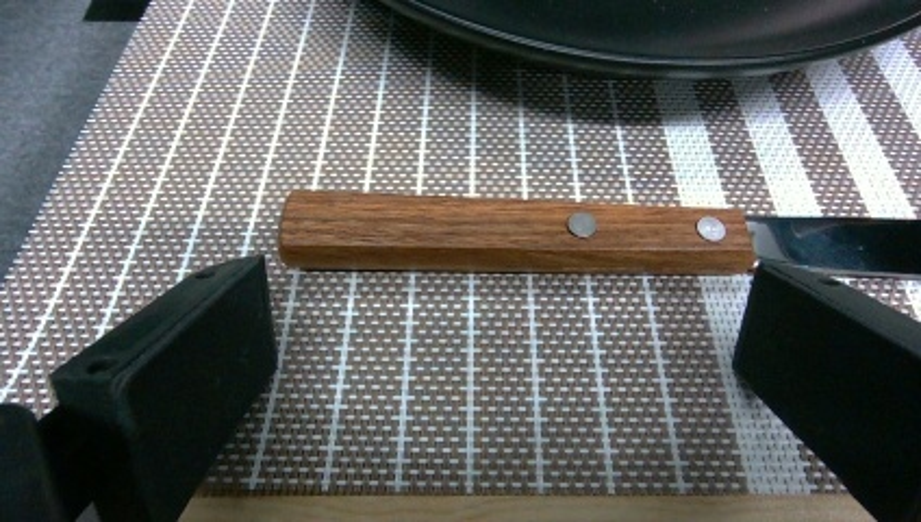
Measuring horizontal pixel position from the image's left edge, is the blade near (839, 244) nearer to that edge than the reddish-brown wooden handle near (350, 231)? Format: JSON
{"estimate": "no"}
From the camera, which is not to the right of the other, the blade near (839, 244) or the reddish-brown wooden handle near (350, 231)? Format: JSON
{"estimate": "the reddish-brown wooden handle"}
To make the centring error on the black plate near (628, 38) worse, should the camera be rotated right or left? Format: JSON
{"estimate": "left"}
